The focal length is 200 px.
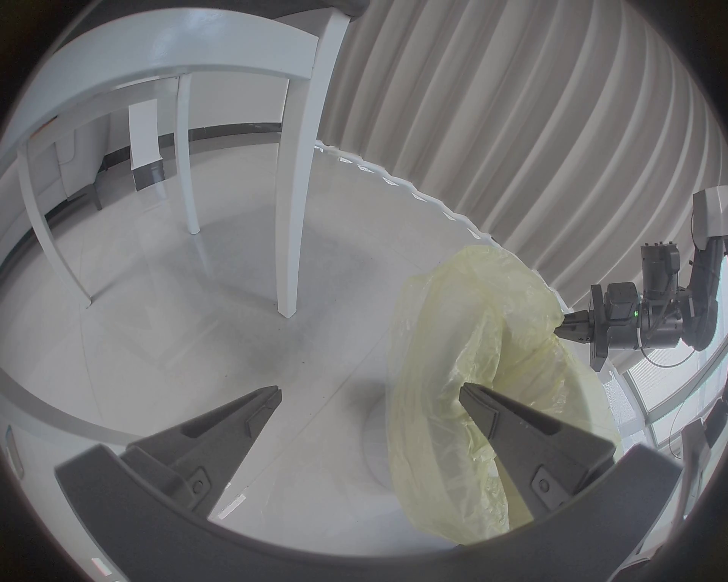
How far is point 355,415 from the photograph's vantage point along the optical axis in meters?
0.291

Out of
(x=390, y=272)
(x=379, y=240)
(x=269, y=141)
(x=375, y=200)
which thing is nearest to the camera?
(x=390, y=272)

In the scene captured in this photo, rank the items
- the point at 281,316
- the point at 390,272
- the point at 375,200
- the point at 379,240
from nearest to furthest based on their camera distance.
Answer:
the point at 281,316 → the point at 390,272 → the point at 379,240 → the point at 375,200

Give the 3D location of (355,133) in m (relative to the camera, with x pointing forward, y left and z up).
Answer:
(1.164, 0.069, 1.134)

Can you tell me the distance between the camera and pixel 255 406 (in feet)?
0.216

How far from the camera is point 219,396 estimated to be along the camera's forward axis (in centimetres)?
23.7

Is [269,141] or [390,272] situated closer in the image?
[390,272]

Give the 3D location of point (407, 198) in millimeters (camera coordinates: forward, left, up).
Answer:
(1039, -245, 533)

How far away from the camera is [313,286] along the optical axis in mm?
435

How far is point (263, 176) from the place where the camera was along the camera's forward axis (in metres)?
0.731

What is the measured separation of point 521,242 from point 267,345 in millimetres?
1334

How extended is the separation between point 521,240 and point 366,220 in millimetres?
952

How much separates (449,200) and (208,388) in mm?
1364

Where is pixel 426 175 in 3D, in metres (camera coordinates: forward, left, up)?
(1.055, -0.377, 0.711)

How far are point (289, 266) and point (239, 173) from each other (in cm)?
79.3

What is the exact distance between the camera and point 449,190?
108.3 cm

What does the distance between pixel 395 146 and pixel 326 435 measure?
4.777 feet

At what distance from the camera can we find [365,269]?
20.78 inches

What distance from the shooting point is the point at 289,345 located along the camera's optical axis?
333mm

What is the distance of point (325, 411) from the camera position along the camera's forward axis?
281 mm

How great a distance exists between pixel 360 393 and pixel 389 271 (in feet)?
1.131

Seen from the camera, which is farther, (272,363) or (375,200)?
(375,200)

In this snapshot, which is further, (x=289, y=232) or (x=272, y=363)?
(x=272, y=363)
